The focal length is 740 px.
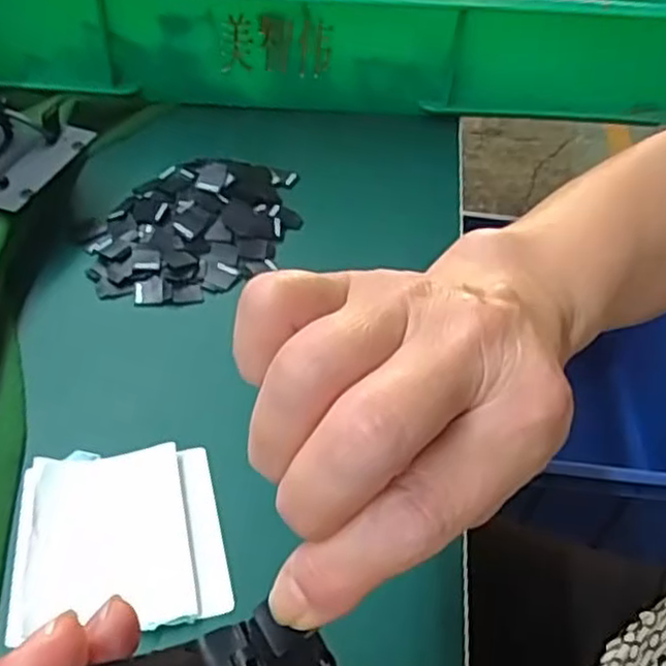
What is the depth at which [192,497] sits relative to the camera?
0.279 m

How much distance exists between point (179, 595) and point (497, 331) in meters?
0.148

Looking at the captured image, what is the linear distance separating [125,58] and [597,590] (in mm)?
470

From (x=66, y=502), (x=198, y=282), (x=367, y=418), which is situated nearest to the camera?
(x=367, y=418)

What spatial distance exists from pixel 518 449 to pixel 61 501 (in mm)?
179

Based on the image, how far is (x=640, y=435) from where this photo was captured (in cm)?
90.8

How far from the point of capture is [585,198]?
0.953 feet

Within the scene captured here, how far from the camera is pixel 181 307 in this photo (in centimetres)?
35.3

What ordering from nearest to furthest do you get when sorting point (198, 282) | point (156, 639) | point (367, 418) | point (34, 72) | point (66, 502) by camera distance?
point (367, 418)
point (156, 639)
point (66, 502)
point (198, 282)
point (34, 72)

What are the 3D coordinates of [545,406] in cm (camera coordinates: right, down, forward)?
(4.8, 1.7, 16.9)

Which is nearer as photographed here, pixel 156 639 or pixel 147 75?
pixel 156 639

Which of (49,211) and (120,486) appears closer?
(120,486)

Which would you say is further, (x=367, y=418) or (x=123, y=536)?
(x=123, y=536)

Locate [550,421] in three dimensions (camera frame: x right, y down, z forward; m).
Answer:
(0.049, 0.020, 0.169)

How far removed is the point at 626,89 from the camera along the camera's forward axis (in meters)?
0.483

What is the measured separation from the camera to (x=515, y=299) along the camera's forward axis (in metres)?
0.212

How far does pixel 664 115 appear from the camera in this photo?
19.77 inches

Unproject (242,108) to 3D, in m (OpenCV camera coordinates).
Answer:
(-0.060, -0.145, 0.482)

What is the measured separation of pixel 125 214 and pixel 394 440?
0.924ft

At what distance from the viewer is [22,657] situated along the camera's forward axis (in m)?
0.135

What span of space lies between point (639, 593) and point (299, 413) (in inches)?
17.57

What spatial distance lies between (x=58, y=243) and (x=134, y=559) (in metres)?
0.183

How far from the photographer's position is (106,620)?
151mm
